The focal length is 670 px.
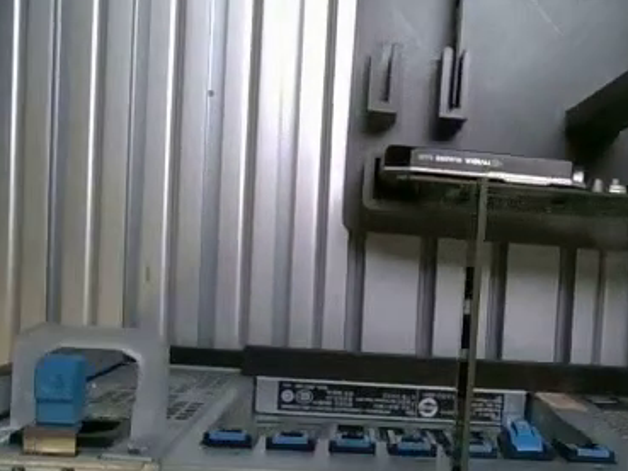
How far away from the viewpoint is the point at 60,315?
1.219 feet

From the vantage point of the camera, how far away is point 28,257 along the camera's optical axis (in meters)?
0.374

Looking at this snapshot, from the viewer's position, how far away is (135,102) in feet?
1.233

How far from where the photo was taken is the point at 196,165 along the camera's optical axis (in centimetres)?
37.3

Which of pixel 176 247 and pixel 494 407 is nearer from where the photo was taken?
pixel 494 407

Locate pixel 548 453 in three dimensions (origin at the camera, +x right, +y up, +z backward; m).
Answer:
(0.080, -0.074, -0.215)

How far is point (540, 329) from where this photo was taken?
361 millimetres

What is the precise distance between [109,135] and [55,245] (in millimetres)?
65

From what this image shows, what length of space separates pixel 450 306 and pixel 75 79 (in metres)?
0.233

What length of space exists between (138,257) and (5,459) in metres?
0.177

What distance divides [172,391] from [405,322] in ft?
0.424

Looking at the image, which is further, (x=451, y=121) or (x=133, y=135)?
(x=133, y=135)

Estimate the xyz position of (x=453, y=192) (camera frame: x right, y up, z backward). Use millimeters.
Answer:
(64, 19, -306)

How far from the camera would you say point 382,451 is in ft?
0.721

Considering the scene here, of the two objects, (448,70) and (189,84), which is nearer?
(448,70)

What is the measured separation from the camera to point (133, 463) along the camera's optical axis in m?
0.200

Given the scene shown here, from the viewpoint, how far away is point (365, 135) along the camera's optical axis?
1.198ft
